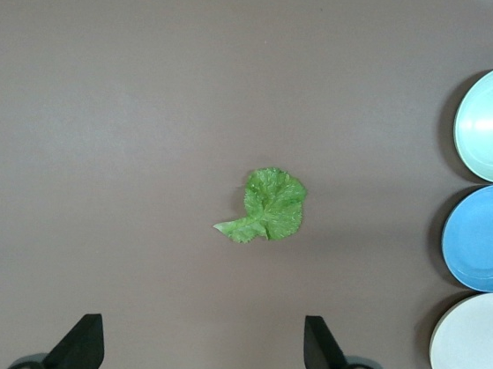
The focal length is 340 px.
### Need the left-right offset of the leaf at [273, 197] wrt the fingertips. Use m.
That's 0.094 m to the right.

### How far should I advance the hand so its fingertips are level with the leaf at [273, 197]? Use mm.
The leaf at [273, 197] is 435 mm ahead.

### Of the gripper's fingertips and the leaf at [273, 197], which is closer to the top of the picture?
The leaf at [273, 197] is nearer the top of the picture than the gripper's fingertips.

